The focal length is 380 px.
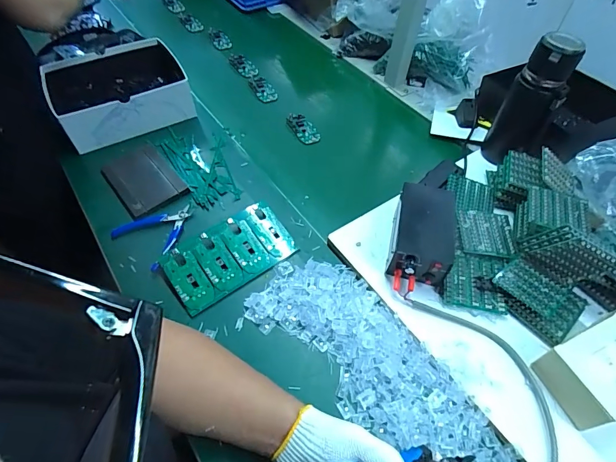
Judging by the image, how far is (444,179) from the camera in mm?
664

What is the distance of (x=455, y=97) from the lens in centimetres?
83.9

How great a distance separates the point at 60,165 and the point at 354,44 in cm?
68.7

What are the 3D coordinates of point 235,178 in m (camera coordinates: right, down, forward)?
(-0.128, -0.094, 0.675)

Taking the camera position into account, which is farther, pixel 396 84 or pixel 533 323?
pixel 396 84

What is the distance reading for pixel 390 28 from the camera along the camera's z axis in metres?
0.897

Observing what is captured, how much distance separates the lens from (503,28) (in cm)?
89.2

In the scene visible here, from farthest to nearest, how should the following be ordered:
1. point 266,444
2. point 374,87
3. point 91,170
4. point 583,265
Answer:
point 374,87 > point 91,170 > point 583,265 > point 266,444

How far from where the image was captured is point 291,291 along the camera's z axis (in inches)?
21.62

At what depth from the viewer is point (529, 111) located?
0.646m

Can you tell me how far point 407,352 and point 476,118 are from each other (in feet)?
1.784

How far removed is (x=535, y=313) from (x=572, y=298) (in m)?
0.067

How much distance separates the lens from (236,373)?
1.446ft

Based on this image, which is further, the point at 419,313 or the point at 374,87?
the point at 374,87

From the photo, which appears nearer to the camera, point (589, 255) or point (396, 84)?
point (589, 255)

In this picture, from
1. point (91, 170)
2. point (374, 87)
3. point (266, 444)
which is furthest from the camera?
point (374, 87)

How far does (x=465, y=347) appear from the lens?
511 mm

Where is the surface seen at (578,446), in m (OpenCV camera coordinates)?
(0.314, 0.249, 0.448)

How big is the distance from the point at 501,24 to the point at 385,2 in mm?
288

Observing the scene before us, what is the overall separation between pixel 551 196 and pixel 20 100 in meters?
0.849

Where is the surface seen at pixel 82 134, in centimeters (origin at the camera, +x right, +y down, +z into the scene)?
(-40.9, -17.6, 68.9)

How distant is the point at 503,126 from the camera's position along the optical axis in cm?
69.7

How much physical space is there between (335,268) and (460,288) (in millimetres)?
183
